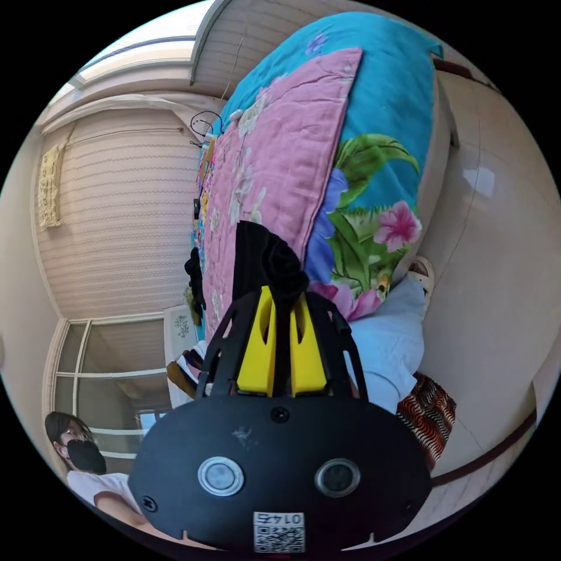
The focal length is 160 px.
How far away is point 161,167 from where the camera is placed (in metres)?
1.145

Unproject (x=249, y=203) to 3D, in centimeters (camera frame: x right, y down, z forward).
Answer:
(-6.1, -15.6, 28.4)

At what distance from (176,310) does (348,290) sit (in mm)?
2504

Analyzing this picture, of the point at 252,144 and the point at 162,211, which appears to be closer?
the point at 252,144

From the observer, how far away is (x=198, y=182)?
1.162m

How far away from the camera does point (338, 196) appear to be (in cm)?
14.3

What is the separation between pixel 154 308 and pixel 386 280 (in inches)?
105.91

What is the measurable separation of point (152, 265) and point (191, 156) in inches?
53.22

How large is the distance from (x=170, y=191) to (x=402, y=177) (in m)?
2.021

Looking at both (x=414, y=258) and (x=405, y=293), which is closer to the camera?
(x=405, y=293)

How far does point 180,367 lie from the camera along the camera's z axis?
2.909 ft

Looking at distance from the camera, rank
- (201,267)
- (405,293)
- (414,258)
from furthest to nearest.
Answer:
(201,267) → (414,258) → (405,293)

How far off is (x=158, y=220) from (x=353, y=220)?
206.2 centimetres

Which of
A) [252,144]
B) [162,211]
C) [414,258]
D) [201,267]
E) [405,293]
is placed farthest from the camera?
[162,211]

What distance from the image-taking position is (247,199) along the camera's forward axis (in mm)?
293

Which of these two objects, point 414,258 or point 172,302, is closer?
point 414,258

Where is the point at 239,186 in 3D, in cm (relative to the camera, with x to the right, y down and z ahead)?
(-9.4, -22.4, 32.1)

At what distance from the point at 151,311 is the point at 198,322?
1159 millimetres

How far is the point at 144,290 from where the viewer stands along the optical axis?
174.8cm

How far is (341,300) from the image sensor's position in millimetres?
194

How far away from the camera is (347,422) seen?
4.0 centimetres

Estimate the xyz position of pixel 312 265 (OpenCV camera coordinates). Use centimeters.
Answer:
(3.5, -2.4, 18.6)

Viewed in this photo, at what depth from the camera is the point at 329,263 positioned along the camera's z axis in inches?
7.06
